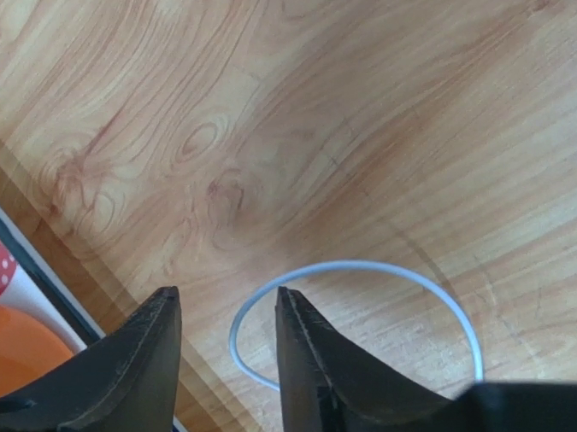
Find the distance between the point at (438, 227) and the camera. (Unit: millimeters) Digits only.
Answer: 142
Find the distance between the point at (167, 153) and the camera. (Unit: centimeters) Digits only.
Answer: 16.1
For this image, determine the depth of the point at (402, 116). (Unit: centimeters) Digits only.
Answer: 13.7
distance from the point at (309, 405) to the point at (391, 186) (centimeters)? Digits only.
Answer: 8.1
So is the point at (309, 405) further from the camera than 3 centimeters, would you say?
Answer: Yes.
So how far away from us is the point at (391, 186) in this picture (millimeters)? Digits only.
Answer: 143
